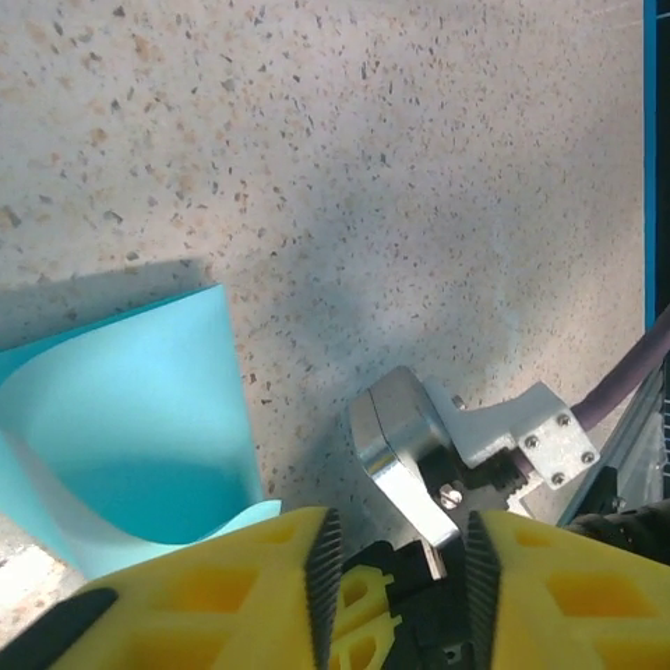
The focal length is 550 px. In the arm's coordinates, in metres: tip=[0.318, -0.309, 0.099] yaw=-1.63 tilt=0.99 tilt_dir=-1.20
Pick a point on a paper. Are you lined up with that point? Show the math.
Paper: at (103, 433)
Where the gripper would land if lowered vertically: (139, 438)
Offset right in the image ~ -0.009 m
Offset up in the image ~ 0.003 m
Image right, in the arm's axes = (cos(yaw), sin(yaw)) = (cos(-1.63), sin(-1.63)) = (-0.059, -0.998)
Image up, in the arm's axes = (-sin(yaw), cos(yaw)) = (0.998, -0.059)
Move = offset right * image right + offset up * image up = -0.009 * (-0.059, -0.998) + 0.003 * (0.998, -0.059) = (0.004, 0.009) m
Goal = tip + move = (0.318, -0.309) + (0.004, 0.009) = (0.322, -0.300) m
Length of the move = sqrt(0.004**2 + 0.009**2) = 0.010 m
Lined up (within 0.02 m)? 0.010 < 0.02, so yes
